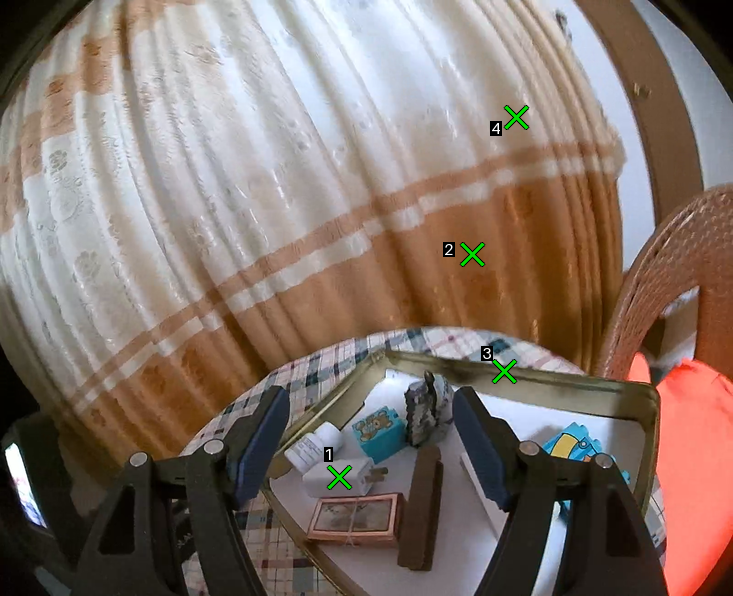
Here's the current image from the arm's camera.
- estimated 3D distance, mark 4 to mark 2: 31.2 cm.
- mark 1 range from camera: 19.5 cm.
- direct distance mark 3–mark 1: 15.7 cm.
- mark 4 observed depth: 39.0 cm.
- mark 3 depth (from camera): 20.7 cm.
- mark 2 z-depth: 54.5 cm.
